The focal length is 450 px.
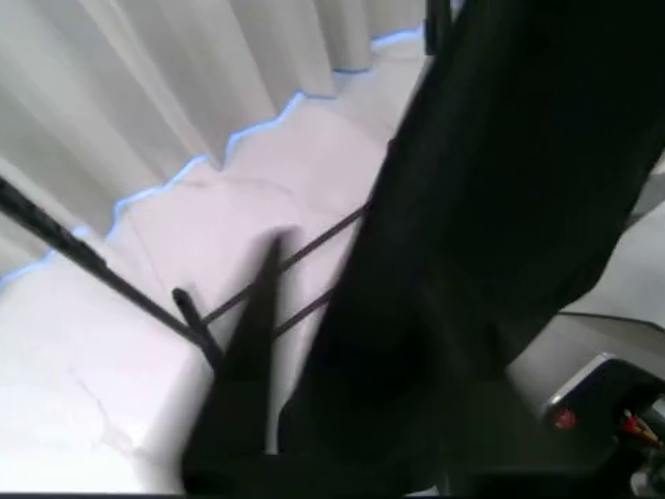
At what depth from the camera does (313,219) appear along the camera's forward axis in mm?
1234

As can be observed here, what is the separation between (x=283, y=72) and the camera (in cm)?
148.7

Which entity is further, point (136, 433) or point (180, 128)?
point (180, 128)

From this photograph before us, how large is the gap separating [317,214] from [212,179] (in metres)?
0.366

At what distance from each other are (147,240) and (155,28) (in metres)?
0.572

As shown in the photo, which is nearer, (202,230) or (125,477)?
(125,477)

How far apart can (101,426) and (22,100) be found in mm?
824

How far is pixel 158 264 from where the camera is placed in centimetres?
124.3

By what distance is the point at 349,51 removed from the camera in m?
1.454

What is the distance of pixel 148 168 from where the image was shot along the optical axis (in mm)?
1422

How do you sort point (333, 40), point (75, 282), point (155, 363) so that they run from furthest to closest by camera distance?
point (333, 40), point (75, 282), point (155, 363)

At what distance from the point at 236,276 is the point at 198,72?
63.1 centimetres

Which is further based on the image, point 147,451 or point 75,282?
point 75,282

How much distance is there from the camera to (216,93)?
1.410 m

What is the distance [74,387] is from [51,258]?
0.427 m

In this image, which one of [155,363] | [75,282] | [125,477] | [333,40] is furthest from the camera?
[333,40]

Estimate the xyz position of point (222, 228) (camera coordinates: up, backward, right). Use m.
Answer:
(0.060, -1.271, -0.314)

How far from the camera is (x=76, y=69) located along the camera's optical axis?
3.638ft

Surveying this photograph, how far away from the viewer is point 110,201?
1380 millimetres

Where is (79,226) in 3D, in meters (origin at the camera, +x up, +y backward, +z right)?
(0.071, -1.357, -0.786)

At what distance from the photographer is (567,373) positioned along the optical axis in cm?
72.3

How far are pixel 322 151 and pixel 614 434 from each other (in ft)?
3.189

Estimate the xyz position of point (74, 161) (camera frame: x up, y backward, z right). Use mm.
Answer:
(254, -1261, -747)
